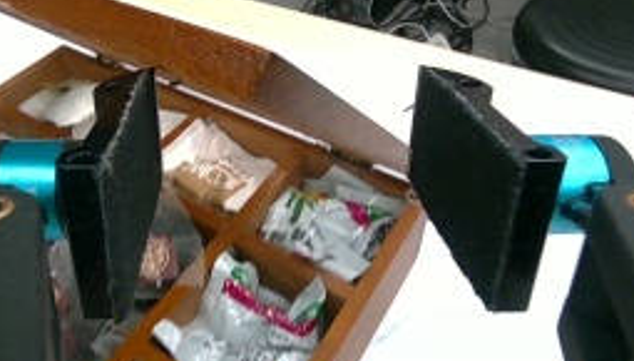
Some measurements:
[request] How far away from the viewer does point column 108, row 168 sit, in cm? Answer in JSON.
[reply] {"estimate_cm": 7.3}
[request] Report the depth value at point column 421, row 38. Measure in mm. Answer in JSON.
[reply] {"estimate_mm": 1627}
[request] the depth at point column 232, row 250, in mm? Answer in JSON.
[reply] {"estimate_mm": 234}
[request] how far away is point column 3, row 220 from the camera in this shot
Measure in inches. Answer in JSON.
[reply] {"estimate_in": 2.4}
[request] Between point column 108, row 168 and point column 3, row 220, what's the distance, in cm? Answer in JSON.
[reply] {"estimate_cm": 1.6}
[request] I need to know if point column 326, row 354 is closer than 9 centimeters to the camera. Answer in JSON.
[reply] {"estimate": false}
